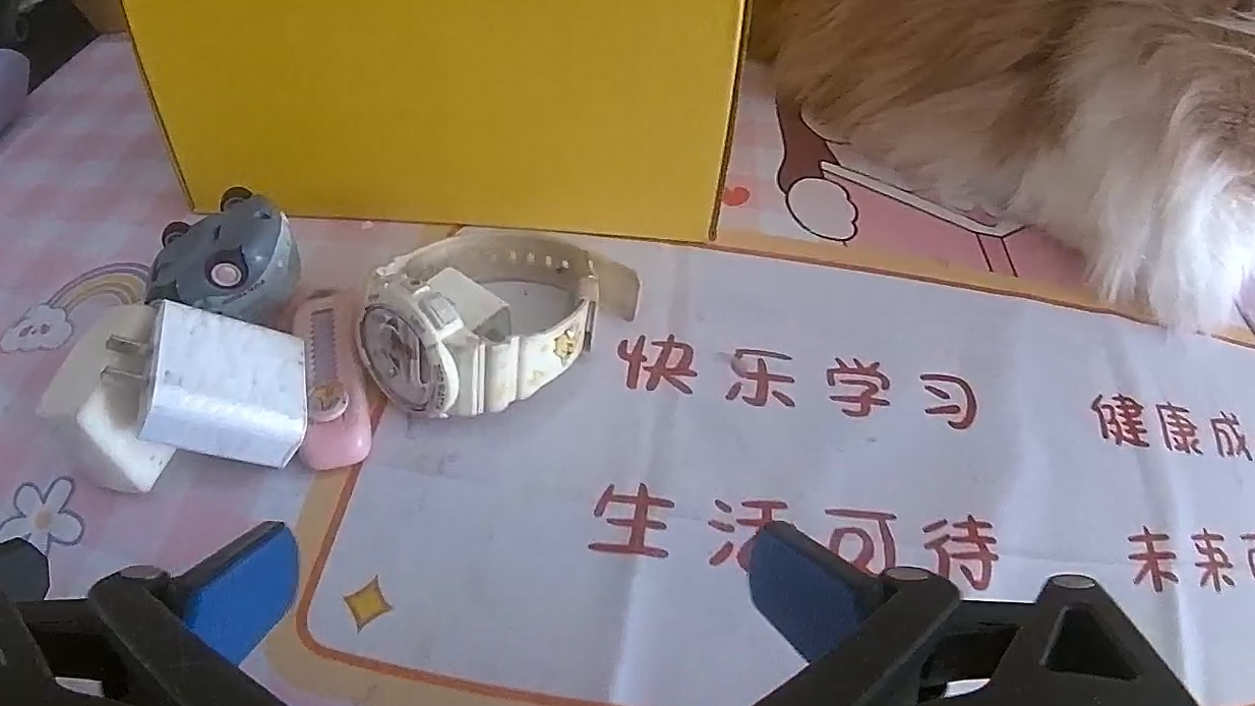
I'm about to grab the white watch. How wide is it, in centimetres? Format: JSON -> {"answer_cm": 9.6}
how far the cardboard box at x=354, y=46 from the white watch at x=439, y=340
Measure in centimetres. Format: JSON -> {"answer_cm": 11.7}
Estimate the distance between the camera and the cardboard box at x=354, y=46. Measure in centimetres. Format: JSON -> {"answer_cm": 25.3}
